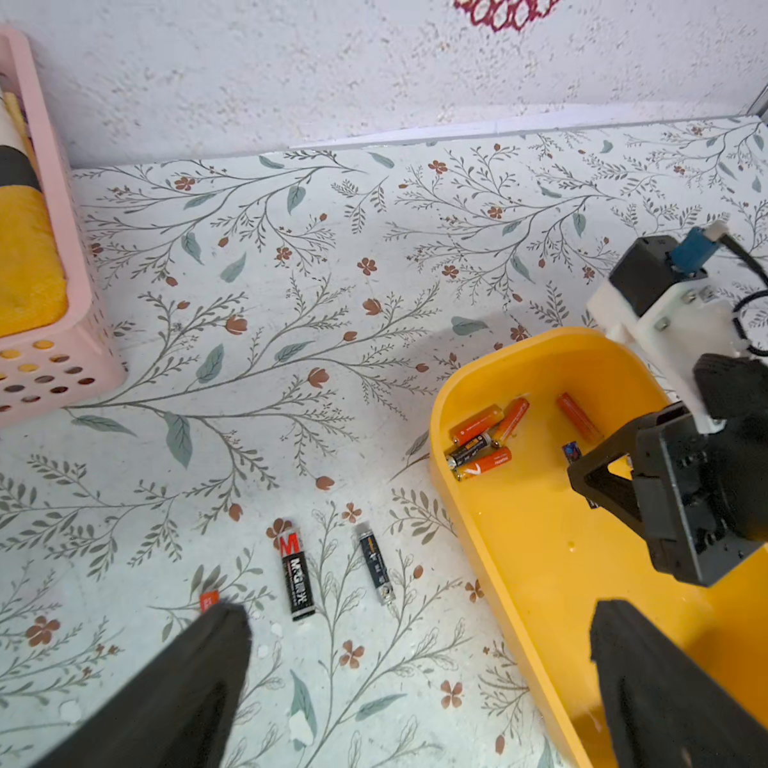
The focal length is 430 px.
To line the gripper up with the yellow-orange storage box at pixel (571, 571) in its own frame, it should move 9cm to the right and 15cm down.
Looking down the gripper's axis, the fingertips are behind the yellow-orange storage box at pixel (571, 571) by 14cm.
